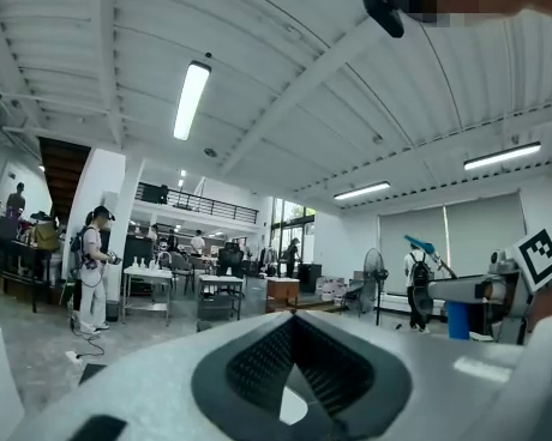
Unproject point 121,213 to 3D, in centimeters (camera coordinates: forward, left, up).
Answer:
(245.4, 248.4, 11.8)

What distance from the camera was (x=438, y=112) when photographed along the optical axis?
4.815 ft

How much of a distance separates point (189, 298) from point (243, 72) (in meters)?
3.538

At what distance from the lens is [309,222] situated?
5171mm

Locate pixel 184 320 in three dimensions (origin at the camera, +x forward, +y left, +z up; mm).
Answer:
(2578, 1518, -1626)

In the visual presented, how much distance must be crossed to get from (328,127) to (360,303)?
3948mm

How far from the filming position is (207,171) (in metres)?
3.345

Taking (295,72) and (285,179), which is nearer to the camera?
(295,72)

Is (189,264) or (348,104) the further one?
(189,264)

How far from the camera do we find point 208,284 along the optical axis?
276.3 centimetres

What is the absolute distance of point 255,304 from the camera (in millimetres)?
3678

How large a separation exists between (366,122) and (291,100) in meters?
1.043

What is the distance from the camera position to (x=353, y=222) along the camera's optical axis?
4.903 metres

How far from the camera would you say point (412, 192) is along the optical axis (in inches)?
144.89

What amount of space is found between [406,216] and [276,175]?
341.0 cm

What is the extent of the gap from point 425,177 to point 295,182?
2763 mm

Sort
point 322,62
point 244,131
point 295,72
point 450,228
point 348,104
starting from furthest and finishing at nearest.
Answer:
point 450,228 > point 244,131 > point 348,104 > point 295,72 > point 322,62

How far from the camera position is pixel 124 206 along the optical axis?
2491 mm

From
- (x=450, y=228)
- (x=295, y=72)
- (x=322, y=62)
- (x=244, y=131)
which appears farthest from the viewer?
(x=450, y=228)

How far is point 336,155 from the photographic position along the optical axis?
2764 millimetres

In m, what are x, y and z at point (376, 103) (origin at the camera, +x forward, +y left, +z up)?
(1.647, -1.092, 1.312)

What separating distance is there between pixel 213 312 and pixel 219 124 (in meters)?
3.094

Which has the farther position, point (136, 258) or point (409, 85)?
point (136, 258)
